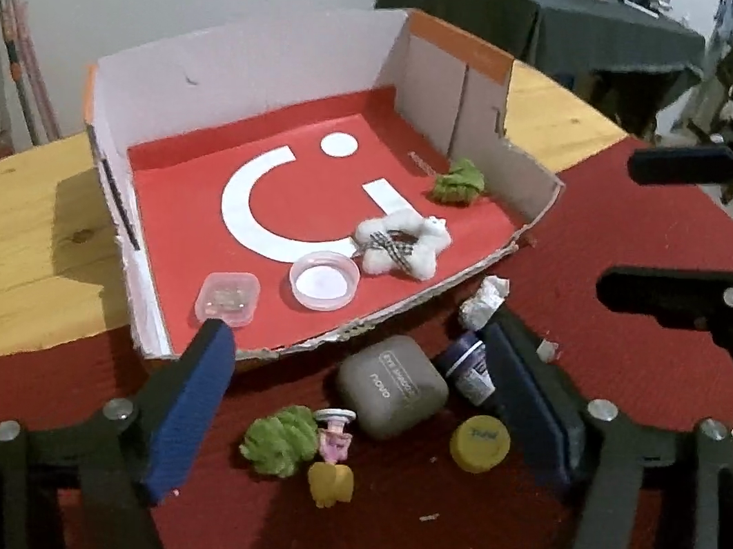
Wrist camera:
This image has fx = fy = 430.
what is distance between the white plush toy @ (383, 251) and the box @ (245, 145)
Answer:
about 16.8 cm
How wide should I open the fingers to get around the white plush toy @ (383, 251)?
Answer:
about 5.9 cm
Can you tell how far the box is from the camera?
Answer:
about 35.3 cm
